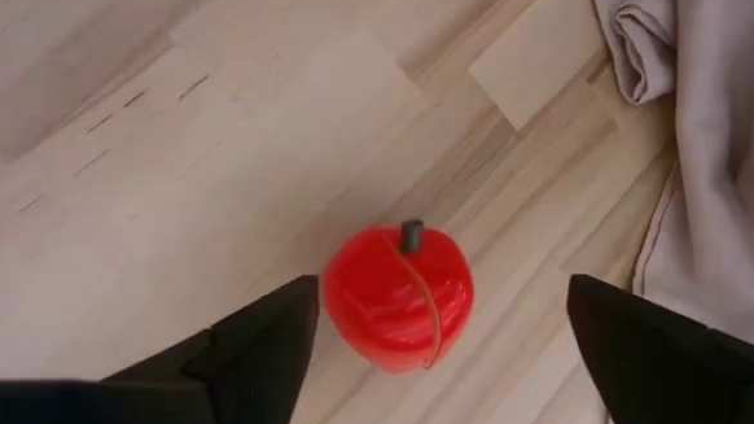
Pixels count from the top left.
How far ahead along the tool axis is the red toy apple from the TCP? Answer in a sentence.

Depth-wise, along the approach, the red toy apple lies in front of the fingers by 39 millimeters.

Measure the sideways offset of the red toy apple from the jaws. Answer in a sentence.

Lining my fingers up with the red toy apple takes a sideways move of 15 millimeters left.

